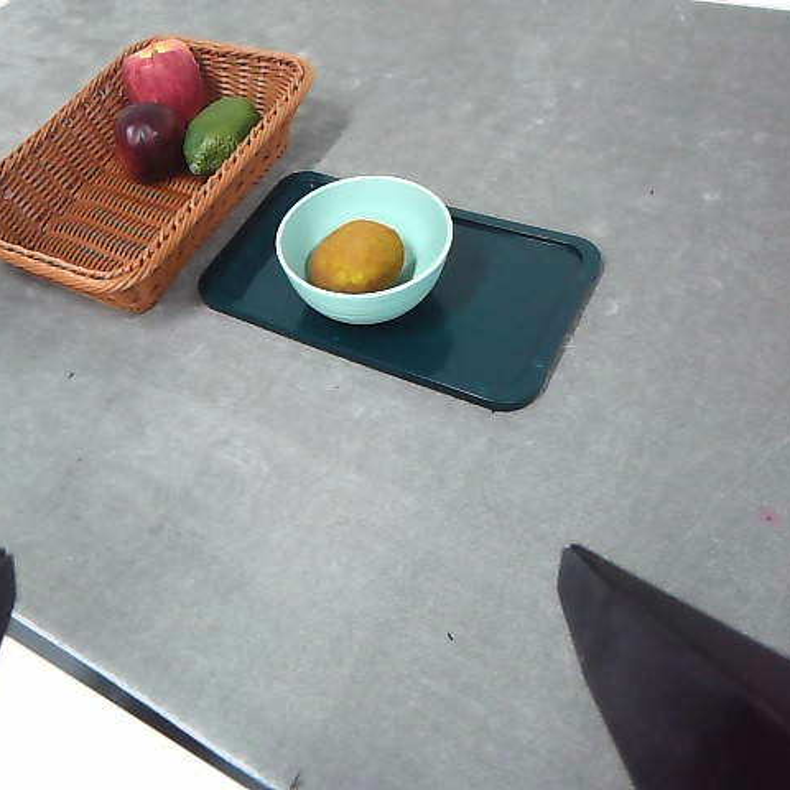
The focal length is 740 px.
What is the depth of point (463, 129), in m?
0.649
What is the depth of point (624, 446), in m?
0.445
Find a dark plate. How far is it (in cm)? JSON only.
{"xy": [483, 338], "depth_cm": 50.7}
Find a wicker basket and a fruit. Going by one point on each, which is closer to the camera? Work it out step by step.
Wicker basket: at (60, 213), depth: about 64.9 cm
Fruit: at (359, 259), depth: about 50.9 cm
Compare the depths: 50.9 < 64.9
Answer: fruit
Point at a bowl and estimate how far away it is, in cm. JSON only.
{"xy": [395, 201], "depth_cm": 54.1}
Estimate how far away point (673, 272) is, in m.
0.519
